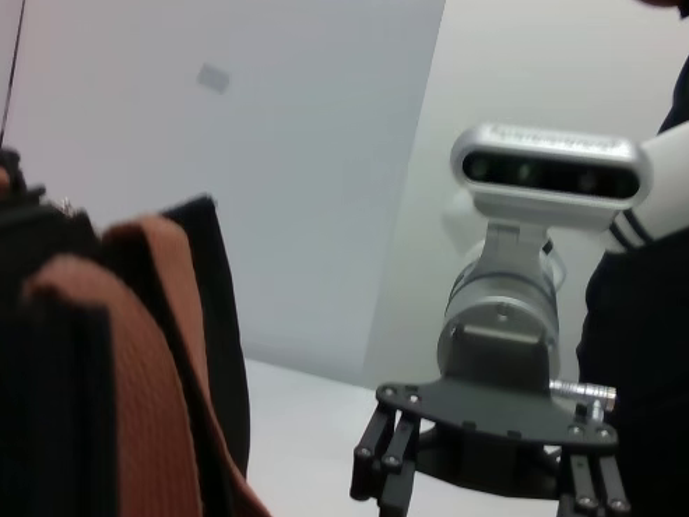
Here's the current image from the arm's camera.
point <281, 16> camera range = 33 in
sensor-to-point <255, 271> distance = 35 in
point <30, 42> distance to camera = 33 in
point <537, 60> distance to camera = 82 in
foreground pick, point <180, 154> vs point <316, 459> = point <316, 459>
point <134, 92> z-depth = 34 in
